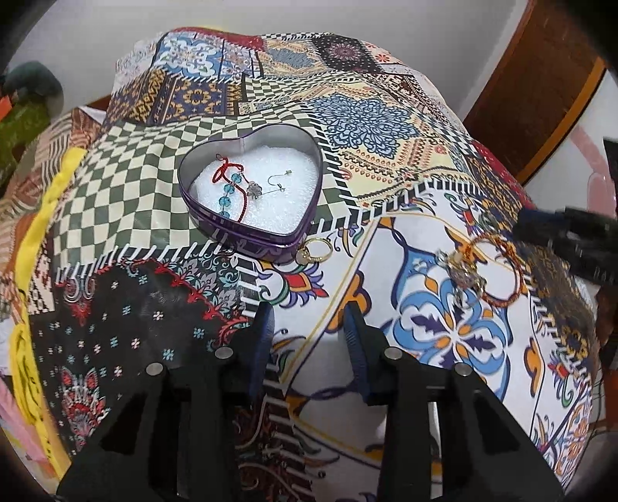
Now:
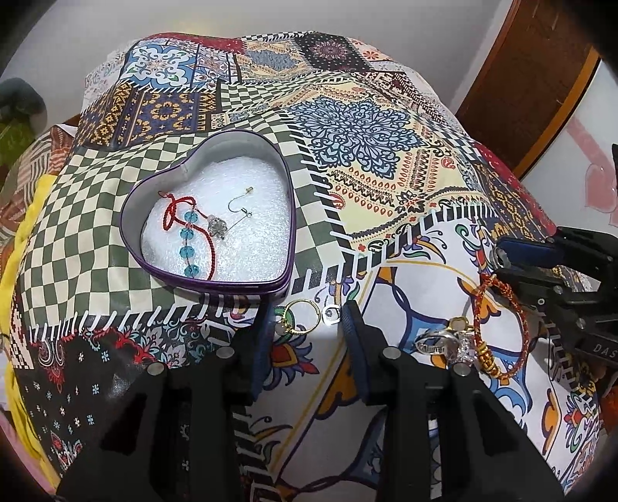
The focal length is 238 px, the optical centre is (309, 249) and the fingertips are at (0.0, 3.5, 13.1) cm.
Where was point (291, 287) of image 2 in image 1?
[307, 232]
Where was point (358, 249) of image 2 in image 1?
[362, 206]
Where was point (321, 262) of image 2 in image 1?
[331, 214]
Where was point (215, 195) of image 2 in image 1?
[260, 168]
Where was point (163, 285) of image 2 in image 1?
[198, 228]
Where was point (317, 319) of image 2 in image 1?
[329, 251]
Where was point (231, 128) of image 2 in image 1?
[258, 115]
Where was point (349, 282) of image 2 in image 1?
[354, 227]
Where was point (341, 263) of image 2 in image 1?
[348, 215]
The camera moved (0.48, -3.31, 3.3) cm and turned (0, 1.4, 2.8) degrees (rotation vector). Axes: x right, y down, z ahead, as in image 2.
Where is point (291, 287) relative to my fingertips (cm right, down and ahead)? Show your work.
Same point in image 1: (307, 232)
Lens distortion: small
Without the rotation = (307, 232) rotated by (0, -1.4, -2.8) degrees = (300, 232)
Shift in y = 232 - 287 = -55 px
Pixels from centre = 232 - 249 = -17 px
Depth = (focal length * move down - pixels from centre * move ahead) / shift = (238 * (-3.31) - (-17) * 3.3) / (-55) = (-787.78 - (-56.1)) / (-55) = -731.68 / (-55) = 13.3 cm
Right of the camera = (x - centre x) * depth / focal length = (291 - 309) * 13.3 / 238 = -1.0 cm
Down from the camera = (y - centre y) * depth / focal length = (287 - 249) * 13.3 / 238 = 2.1 cm
Offset = (right, down, depth) - fingertips = (-1.0, 2.1, 13.3) - (0.0, 3.5, 13.1) = (-1.0, -1.4, 0.2) cm
Between the fingers? maybe
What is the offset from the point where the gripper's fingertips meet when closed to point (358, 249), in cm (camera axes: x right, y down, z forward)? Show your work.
Same point in image 1: (362, 206)
Lens distortion: small
Without the rotation = (362, 206) rotated by (0, -1.4, -2.8) degrees = (354, 204)
Shift in y = 204 - 249 = -45 px
Pixels from centre = 204 - 249 = -45 px
Depth = (focal length * move down - pixels from centre * move ahead) / shift = (238 * (-3.31) - (-45) * 3.3) / (-45) = (-787.78 - (-148.5)) / (-45) = -639.28 / (-45) = 14.2 cm
Right of the camera = (x - centre x) * depth / focal length = (358 - 309) * 14.2 / 238 = 2.9 cm
Down from the camera = (y - centre y) * depth / focal length = (249 - 249) * 14.2 / 238 = 0.0 cm
Offset = (right, down, depth) - fingertips = (2.9, 0.0, 14.2) - (0.0, 3.5, 13.1) = (2.9, -3.5, 1.1) cm
Between the fingers? no
